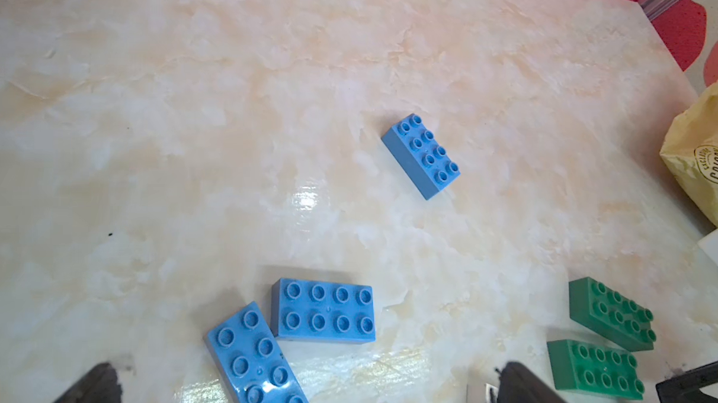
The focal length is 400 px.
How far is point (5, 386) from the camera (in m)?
0.20
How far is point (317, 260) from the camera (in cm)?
28.1
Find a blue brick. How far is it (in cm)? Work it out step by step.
Position in the image: (249, 359)
Edge pixels: (229, 392), (286, 362)
Size in the image = √((286 - 229)² + (392 - 362)²) = 64 px
Real size ≈ 3.3 cm
Depth = focal length · real size / size in the image = 400 · 3.3 / 64 = 20.6 cm
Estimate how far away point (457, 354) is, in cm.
28.3
